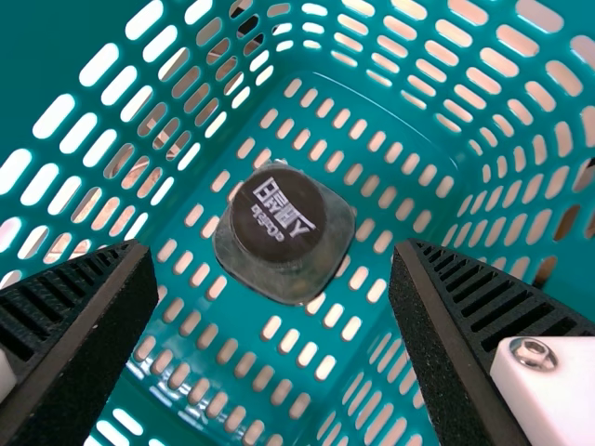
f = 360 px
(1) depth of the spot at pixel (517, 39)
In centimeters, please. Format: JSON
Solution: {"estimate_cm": 20.7}
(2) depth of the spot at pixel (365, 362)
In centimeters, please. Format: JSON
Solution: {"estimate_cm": 26.2}
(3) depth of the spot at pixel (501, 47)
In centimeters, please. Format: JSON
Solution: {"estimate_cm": 21.6}
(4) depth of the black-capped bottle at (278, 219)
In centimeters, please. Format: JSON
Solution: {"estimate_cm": 14.0}
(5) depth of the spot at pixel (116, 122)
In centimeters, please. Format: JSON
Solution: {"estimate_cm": 20.8}
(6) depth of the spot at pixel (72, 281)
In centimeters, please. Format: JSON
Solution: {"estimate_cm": 9.2}
